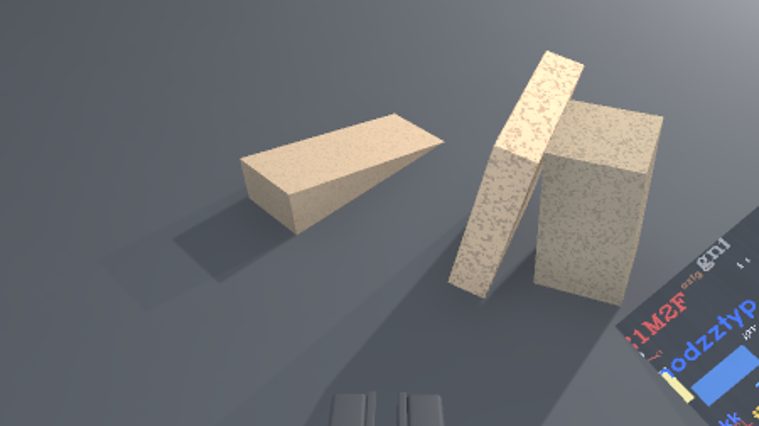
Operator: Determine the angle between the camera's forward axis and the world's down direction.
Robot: About 48 degrees.
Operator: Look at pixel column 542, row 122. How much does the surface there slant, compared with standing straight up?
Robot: About 77 degrees.
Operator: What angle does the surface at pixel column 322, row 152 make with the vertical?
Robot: About 76 degrees.
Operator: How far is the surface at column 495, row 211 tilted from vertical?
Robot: About 0 degrees.
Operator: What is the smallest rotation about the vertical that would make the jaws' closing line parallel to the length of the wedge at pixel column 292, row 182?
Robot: About 43 degrees.
